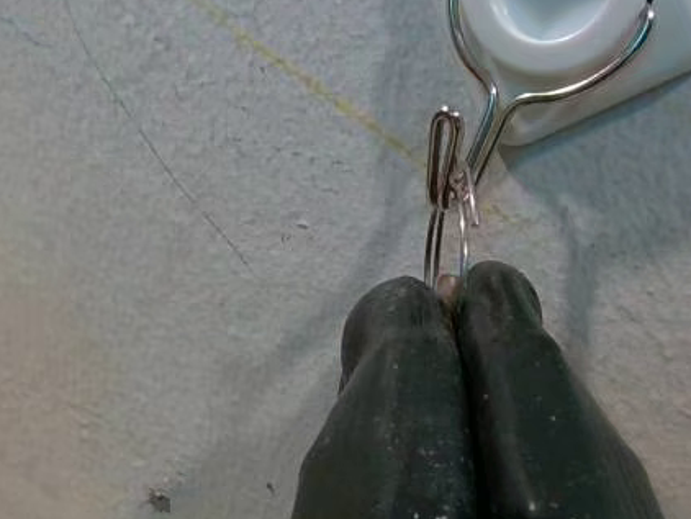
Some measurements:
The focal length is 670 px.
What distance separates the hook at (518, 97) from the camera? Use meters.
About 0.112 meters.

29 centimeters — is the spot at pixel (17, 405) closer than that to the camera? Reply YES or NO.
YES.

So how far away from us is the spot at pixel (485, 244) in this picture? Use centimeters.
About 12.7 centimeters.

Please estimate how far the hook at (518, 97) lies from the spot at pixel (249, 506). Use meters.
About 0.121 meters.

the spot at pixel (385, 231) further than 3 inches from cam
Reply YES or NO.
YES.

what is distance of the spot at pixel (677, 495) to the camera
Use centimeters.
About 12.0 centimeters.

